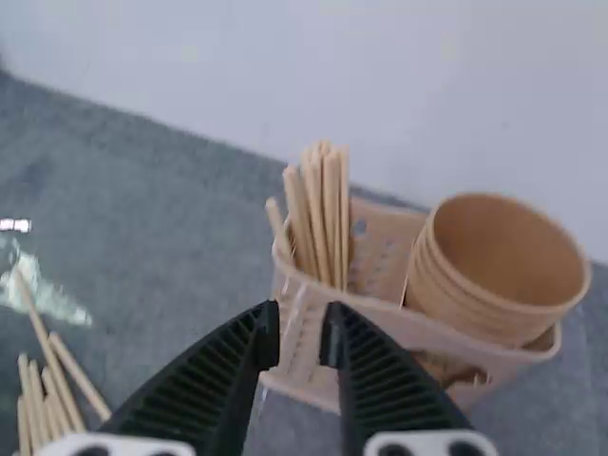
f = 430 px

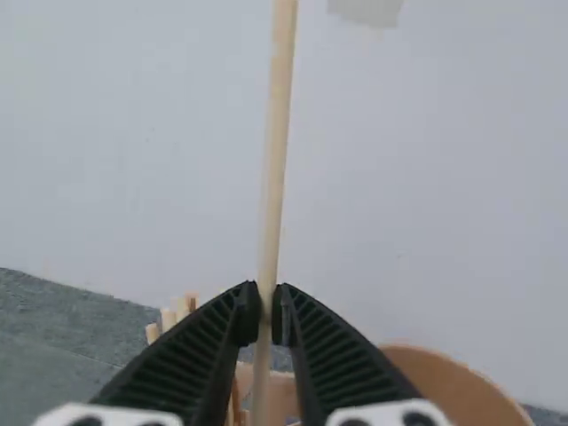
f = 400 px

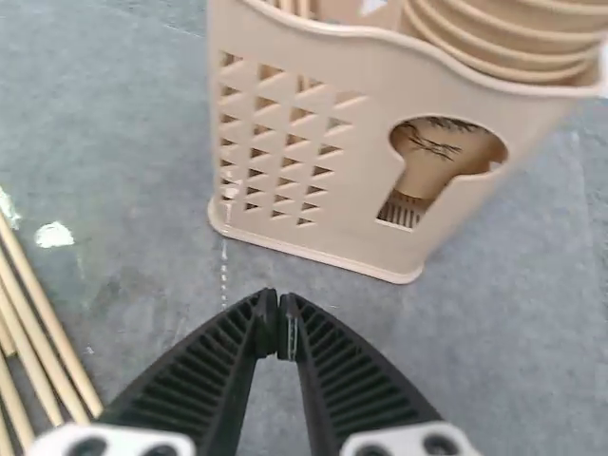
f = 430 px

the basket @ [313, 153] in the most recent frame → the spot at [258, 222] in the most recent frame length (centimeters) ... 7.6
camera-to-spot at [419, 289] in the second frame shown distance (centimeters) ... 42.1
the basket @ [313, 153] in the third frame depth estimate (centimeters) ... 19.5
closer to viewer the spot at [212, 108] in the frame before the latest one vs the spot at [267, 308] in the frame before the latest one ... spot at [267, 308] in the frame before the latest one
